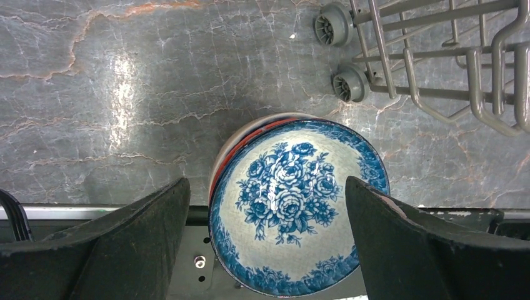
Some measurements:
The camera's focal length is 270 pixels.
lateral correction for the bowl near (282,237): right
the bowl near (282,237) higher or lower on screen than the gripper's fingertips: lower
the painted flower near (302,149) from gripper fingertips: 5.9 centimetres
